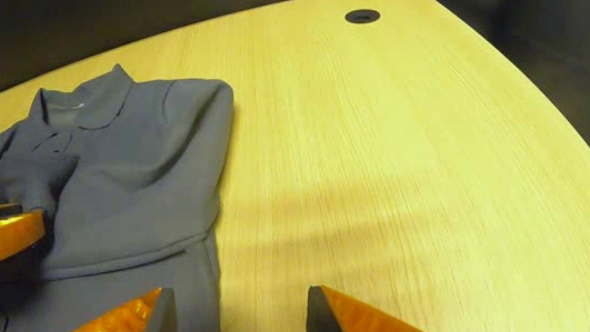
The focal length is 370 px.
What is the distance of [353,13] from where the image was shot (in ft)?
1.665

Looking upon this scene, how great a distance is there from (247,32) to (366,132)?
323 millimetres

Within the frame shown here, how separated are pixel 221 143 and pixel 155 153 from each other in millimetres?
65

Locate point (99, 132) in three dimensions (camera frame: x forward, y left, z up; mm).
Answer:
(422, 258, 48)

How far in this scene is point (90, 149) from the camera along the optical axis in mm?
399

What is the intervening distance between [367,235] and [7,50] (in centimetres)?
76.0

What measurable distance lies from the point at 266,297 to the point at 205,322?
0.046 metres

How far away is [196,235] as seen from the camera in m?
0.255

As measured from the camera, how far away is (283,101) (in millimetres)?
385

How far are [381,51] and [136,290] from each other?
397 mm

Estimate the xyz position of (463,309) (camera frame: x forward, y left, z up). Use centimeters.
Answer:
(19.6, -11.3, -10.5)

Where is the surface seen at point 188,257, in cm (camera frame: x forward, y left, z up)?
(25.6, 7.9, -8.0)

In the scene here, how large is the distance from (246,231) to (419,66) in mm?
284

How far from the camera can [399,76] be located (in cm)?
37.6

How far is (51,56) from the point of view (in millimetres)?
573

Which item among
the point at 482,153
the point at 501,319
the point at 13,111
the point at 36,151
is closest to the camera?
the point at 501,319

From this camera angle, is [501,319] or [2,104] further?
[2,104]

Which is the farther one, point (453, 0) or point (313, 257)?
point (453, 0)

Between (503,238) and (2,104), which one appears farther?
(2,104)

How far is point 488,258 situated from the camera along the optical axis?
0.707 feet

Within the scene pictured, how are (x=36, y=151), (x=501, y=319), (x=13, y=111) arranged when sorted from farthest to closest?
(x=13, y=111) → (x=36, y=151) → (x=501, y=319)

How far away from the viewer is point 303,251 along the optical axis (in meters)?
0.252

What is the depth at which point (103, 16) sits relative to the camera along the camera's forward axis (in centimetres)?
52.5
